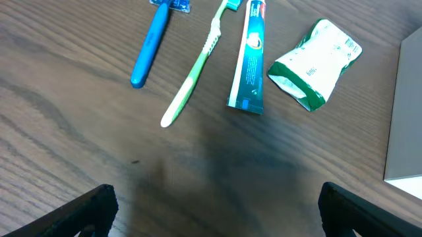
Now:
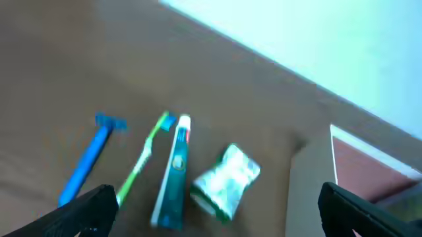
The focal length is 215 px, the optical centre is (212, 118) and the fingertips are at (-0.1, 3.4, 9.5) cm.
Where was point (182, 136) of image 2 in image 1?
[256, 10]
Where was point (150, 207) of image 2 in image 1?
[225, 90]
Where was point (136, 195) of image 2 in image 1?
[208, 79]
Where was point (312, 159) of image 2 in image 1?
out of view
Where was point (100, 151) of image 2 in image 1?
[164, 31]
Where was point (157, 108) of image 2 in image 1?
out of view
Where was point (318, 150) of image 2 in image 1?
out of view
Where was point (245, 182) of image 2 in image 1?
[344, 61]
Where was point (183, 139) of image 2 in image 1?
[258, 14]
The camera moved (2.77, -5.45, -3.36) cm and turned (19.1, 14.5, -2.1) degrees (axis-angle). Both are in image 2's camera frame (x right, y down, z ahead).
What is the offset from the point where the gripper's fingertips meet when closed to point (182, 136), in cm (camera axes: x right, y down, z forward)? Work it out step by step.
Match in image 1: (256, 10)
Lens distortion: small
Corrected for the turn = (256, 10) rotated by (-19.1, -14.5, 2.1) degrees = (201, 91)
Disparity in y = 91 - 136 = -45 px
Pixels from centre = 91 - 118 = -27 px
Depth = (focal length × move down - pixels from centre × move ahead) / disparity = (215 × (-5.45) - (-27) × (-3.36)) / (-45) = (-1171.75 - 90.72) / (-45) = -1262.47 / (-45) = 28.1 cm
Right of the camera = (x - centre x) × depth / focal length = (182 - 212) × 28.1 / 215 = -3.9 cm
Down from the camera = (y - centre y) × depth / focal length = (136 - 118) × 28.1 / 215 = 2.4 cm
Offset = (right, down, depth) - fingertips = (-3.9, 2.4, 28.1) - (-0.1, 3.4, 9.5) = (-3.8, -1.0, 18.6) cm
Between the fingers? no
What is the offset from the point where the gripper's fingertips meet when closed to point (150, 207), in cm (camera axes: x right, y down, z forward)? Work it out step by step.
Match in image 1: (225, 90)
Lens distortion: small
Corrected for the turn = (225, 90) rotated by (-19.1, -14.5, 2.1) degrees = (169, 162)
Disparity in y = 162 - 207 = -45 px
Pixels from centre = 162 - 118 = 44 px
Depth = (focal length × move down - pixels from centre × move ahead) / disparity = (215 × (-5.45) - 44 × (-3.36)) / (-45) = (-1171.75 - (-147.84)) / (-45) = -1023.91 / (-45) = 22.8 cm
Right of the camera = (x - centre x) × depth / focal length = (150 - 212) × 22.8 / 215 = -6.6 cm
Down from the camera = (y - centre y) × depth / focal length = (207 - 118) × 22.8 / 215 = 9.4 cm
Offset = (right, down, depth) - fingertips = (-6.6, 9.4, 22.8) - (-0.1, 3.4, 9.5) = (-6.5, 6.0, 13.3) cm
Between the fingers? no
